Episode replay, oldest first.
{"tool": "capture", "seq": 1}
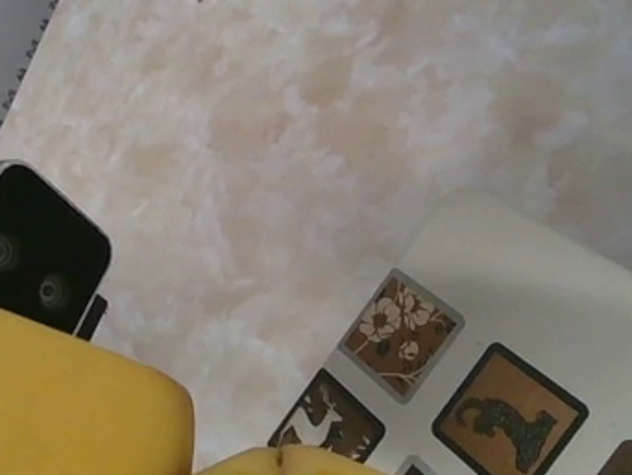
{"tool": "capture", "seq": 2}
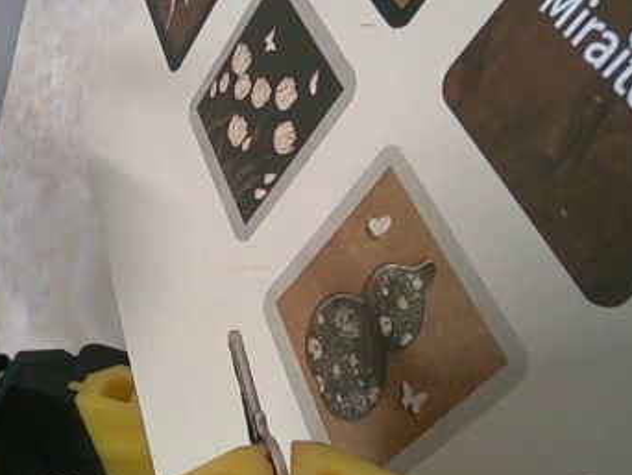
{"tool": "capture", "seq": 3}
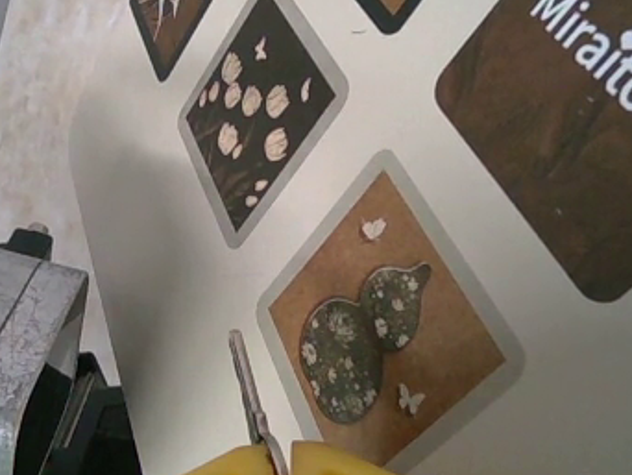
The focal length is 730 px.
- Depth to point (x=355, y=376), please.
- 101 millimeters.
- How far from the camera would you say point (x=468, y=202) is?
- 89 millimeters.
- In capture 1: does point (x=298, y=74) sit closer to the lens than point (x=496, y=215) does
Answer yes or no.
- No.
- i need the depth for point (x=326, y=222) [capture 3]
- 108 millimeters.
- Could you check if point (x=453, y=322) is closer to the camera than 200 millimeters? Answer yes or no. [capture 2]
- Yes.
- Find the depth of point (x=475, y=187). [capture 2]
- 89 millimeters.
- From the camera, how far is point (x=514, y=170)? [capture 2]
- 85 millimeters.
